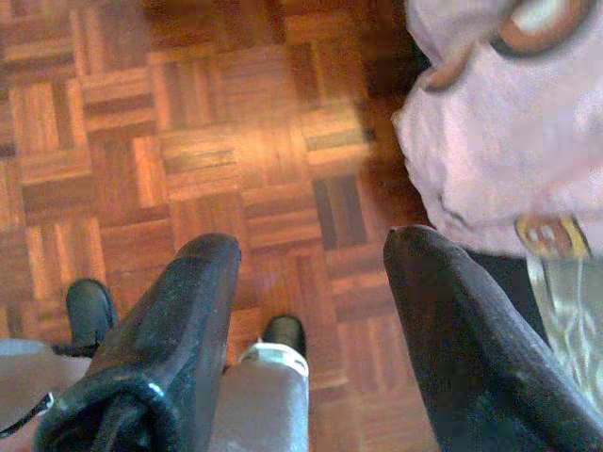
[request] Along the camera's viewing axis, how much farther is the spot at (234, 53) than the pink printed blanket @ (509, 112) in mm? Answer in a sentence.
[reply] How much farther the spot at (234, 53) is than the pink printed blanket @ (509, 112) from the camera: 305 mm.
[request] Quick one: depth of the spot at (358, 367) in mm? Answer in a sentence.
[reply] Along the camera's viewing axis, the spot at (358, 367) is 654 mm out.
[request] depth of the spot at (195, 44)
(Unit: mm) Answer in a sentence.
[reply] The spot at (195, 44) lies at roughly 675 mm from the camera.
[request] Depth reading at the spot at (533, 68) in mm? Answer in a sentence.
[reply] Looking through the camera, the spot at (533, 68) is about 342 mm away.
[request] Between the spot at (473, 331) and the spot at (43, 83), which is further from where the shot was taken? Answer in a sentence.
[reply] Of the spot at (43, 83) and the spot at (473, 331), the one with the larger depth is the spot at (43, 83).
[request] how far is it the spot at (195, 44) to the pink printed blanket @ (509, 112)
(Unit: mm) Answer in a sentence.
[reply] The distance of the spot at (195, 44) from the pink printed blanket @ (509, 112) is about 539 mm.
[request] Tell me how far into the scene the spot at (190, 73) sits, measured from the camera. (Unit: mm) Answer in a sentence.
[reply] Looking through the camera, the spot at (190, 73) is about 673 mm away.
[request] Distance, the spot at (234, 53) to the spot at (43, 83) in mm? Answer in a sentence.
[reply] Going straight from the spot at (234, 53) to the spot at (43, 83) covers 343 mm.
